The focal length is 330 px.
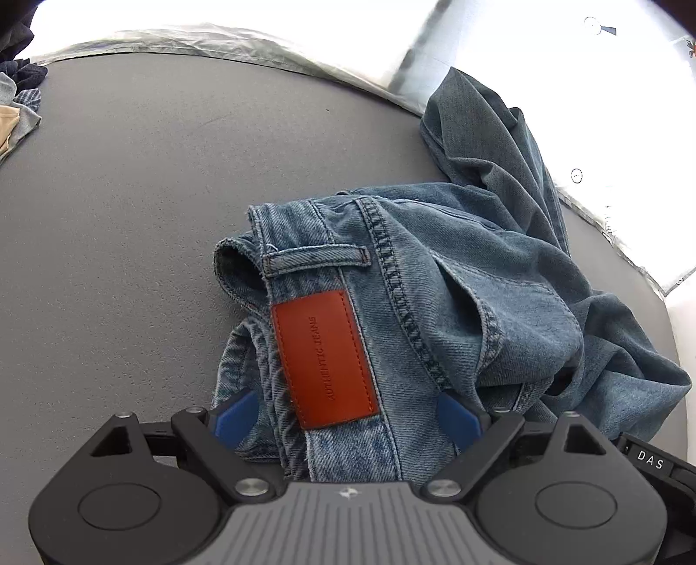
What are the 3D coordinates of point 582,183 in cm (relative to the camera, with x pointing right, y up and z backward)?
(43.7, 25.0, -44.7)

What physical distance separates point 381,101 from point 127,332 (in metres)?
0.423

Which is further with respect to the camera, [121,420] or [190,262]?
[190,262]

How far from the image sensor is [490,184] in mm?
275

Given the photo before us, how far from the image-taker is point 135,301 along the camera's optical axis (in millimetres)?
180

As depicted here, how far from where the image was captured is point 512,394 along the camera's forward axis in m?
0.158

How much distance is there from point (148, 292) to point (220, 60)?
37.7 cm

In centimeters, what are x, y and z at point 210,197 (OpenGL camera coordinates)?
(-11.1, 9.6, -23.0)

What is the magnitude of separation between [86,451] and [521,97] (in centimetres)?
56.0

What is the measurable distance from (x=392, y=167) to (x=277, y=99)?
163mm

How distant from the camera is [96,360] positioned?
0.156 m

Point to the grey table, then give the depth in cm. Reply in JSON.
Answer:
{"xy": [131, 196], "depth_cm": 20.5}

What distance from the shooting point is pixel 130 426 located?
0.080 meters

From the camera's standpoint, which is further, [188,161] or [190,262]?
[188,161]

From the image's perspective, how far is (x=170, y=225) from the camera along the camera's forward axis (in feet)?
0.685

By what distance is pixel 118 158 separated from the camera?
21.3 centimetres

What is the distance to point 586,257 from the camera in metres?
0.424

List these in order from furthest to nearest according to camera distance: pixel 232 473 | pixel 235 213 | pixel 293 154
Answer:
1. pixel 293 154
2. pixel 235 213
3. pixel 232 473

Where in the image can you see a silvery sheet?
(218,48)
